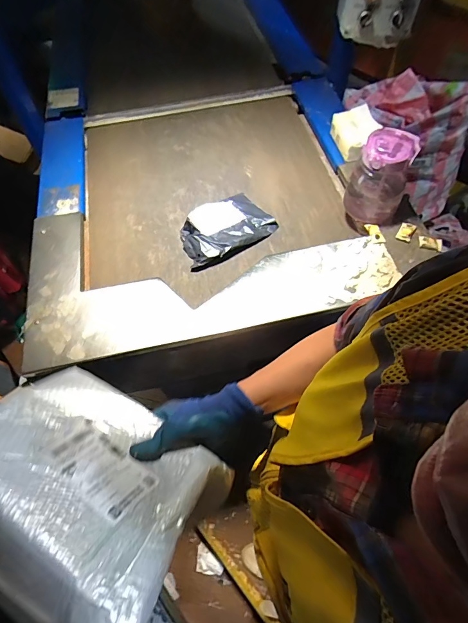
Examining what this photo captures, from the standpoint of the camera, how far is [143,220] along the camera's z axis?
2.865ft

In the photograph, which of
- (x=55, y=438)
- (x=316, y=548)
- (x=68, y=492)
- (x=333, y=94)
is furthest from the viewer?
(x=333, y=94)

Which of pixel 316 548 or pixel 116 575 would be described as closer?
pixel 316 548

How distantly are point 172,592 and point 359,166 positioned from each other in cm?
133.8

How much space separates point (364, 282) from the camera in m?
0.723

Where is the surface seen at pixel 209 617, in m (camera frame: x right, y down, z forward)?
(-0.079, 0.976, 1.151)

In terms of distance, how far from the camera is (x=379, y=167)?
0.692 metres

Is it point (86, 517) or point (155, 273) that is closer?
point (86, 517)

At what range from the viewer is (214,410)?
48.1 cm

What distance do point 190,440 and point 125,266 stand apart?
0.477 m

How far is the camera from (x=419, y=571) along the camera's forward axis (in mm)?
201

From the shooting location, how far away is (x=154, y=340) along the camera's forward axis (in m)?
0.689

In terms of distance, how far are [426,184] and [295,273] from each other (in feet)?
3.934

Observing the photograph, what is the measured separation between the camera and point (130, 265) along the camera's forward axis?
32.23 inches

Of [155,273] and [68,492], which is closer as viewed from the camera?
[68,492]

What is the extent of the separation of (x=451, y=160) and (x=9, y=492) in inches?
71.96

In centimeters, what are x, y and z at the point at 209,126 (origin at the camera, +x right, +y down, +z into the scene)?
(-6.9, -52.9, 103.3)

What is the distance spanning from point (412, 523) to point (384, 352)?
128 millimetres

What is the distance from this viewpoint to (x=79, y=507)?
14.58 inches

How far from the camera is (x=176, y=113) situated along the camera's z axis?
1.074 m

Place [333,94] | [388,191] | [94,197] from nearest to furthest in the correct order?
[388,191]
[94,197]
[333,94]

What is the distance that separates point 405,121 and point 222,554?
6.126ft

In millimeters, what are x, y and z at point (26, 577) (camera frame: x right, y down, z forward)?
(-210, 270, 366)
